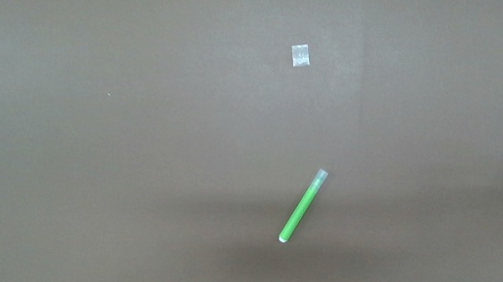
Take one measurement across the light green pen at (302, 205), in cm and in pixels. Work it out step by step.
Physical span ≈ 13.2 cm
Endpoints: (281, 241), (324, 170)
Span in pixels = √((324 - 281)² + (241 - 170)²) = 83 px
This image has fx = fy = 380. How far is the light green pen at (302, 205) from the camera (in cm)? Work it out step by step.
Distance = focal length × physical span / span in pixels = 380 × 13.2 / 83 = 60.4 cm
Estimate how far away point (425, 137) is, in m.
0.567
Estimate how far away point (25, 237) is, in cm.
63.4
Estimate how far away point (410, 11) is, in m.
0.539
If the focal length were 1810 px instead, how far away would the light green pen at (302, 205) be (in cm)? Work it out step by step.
Distance = focal length × physical span / span in pixels = 1810 × 13.2 / 83 = 287.9 cm
